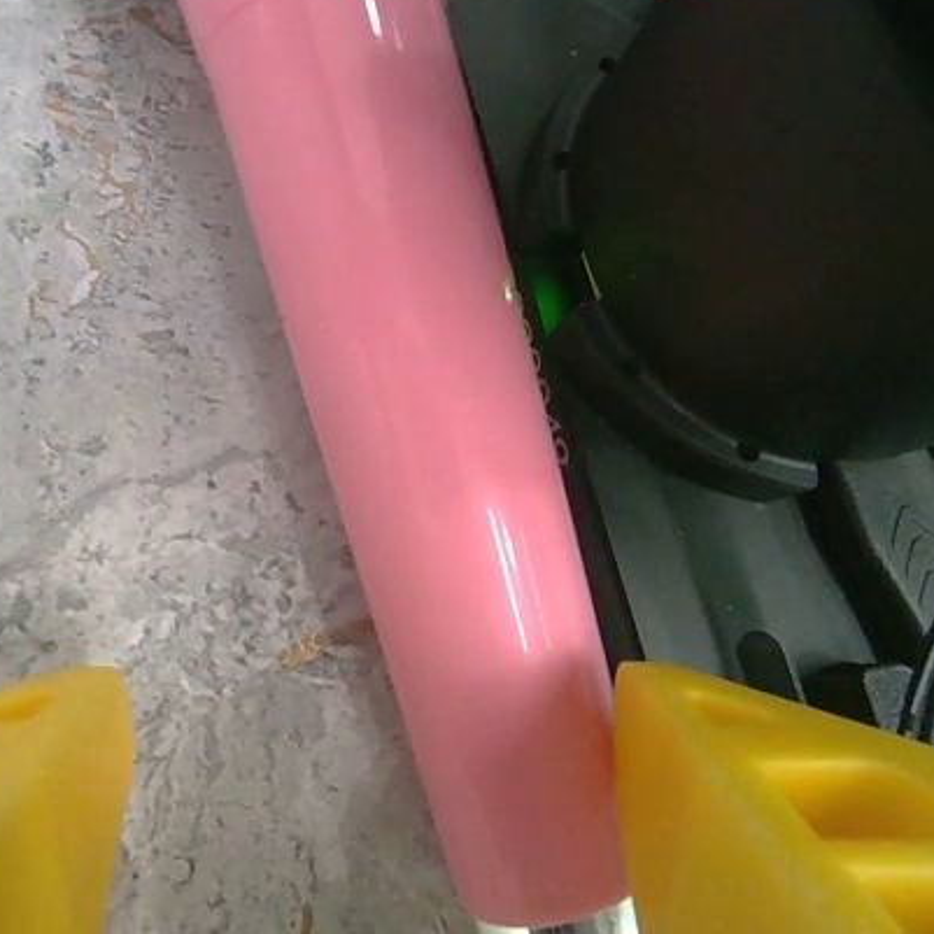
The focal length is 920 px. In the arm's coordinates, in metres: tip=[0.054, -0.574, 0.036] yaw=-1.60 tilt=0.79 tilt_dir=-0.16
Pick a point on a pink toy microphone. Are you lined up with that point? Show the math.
Pink toy microphone: at (387, 282)
Spot straight below the gripper: (344, 717)
Gap right in the picture ≈ 0.001 m
Gap up in the picture ≈ 0.043 m
Picture right, in the arm's axes = (cos(yaw), sin(yaw)) = (cos(-1.60), sin(-1.60)) = (-0.029, -1.000)
Picture up, in the arm's axes = (-sin(yaw), cos(yaw)) = (1.000, -0.029)
Move = gap right · picture right + gap up · picture up = 0.001 · (-0.029, -1.000) + 0.043 · (1.000, -0.029) = (0.043, -0.002) m
Target = tip + move = (0.054, -0.574) + (0.043, -0.002) = (0.097, -0.576) m
Length of the move = √(0.043² + (-0.002)²) = 0.043 m
Lined up (within 0.02 m)? 0.043 ≥ 0.02, so no
